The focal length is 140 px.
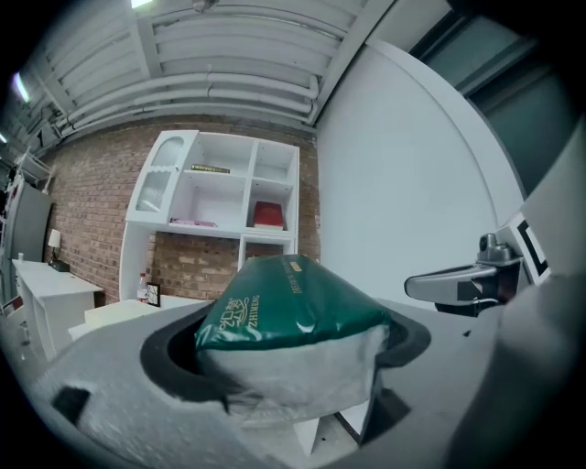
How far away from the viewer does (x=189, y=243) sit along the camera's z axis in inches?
33.40

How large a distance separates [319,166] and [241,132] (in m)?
0.852

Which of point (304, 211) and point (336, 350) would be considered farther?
point (304, 211)

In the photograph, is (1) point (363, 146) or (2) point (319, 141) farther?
(2) point (319, 141)

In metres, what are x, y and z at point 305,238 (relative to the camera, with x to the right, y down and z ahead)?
(0.098, 0.039, 1.119)

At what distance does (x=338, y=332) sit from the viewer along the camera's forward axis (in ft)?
0.211

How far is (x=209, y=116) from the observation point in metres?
1.069

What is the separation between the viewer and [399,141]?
1.696 feet

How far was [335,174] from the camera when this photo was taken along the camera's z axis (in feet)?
3.398

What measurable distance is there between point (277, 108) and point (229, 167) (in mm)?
819

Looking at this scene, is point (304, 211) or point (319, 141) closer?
point (304, 211)

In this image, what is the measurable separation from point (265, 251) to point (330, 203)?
63.0cm

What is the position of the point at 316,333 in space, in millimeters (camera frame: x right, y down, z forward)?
(12, 52, 63)

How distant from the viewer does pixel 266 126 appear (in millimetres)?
1242

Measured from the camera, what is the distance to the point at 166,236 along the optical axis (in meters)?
0.798

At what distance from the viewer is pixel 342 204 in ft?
3.049

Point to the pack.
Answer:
[283,301]
